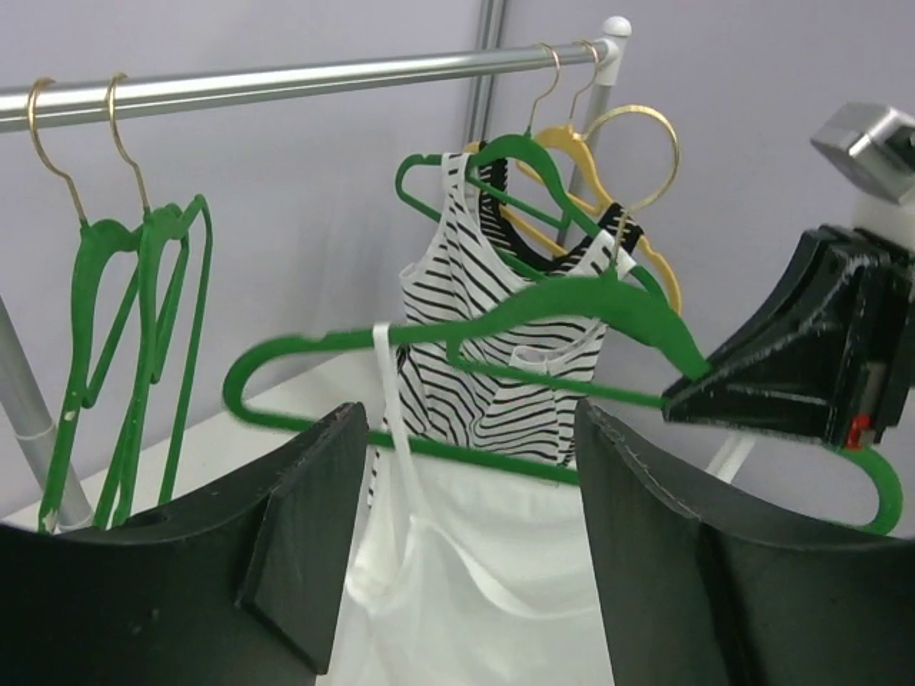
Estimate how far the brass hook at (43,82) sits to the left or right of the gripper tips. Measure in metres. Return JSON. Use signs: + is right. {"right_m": -0.215}
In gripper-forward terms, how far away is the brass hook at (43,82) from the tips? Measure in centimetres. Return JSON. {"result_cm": 19.7}
